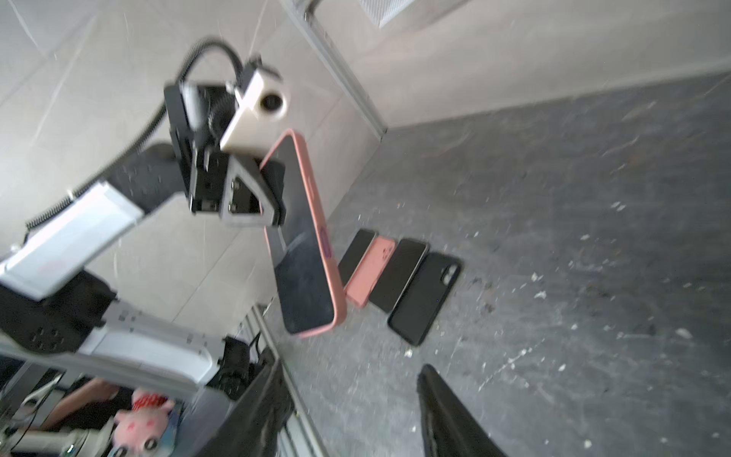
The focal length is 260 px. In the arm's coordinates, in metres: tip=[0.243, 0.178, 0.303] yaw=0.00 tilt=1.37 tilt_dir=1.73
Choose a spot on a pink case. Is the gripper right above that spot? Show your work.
Pink case: pixel (300, 146)
Going straight down, the gripper lands: below the picture
Gap right in the picture ≈ -0.022 m
Gap up in the picture ≈ 0.154 m
Picture right, in the arm's axes = (cos(yaw), sin(yaw)) = (cos(0.00), sin(0.00)) = (1.000, 0.000)
Picture up, in the arm's axes = (-sin(yaw), cos(yaw)) = (0.000, 1.000)
Move = gap right × picture right + gap up × picture up = -0.022 × (1.000, 0.000) + 0.154 × (0.000, 1.000) = (-0.022, 0.154) m
Goal = tip + move = (0.243, 0.178) + (-0.022, 0.154) = (0.221, 0.332) m
Distance to move = √((-0.022)² + 0.154²) = 0.156 m
Lined up (within 0.02 m)? 0.156 ≥ 0.02, so no
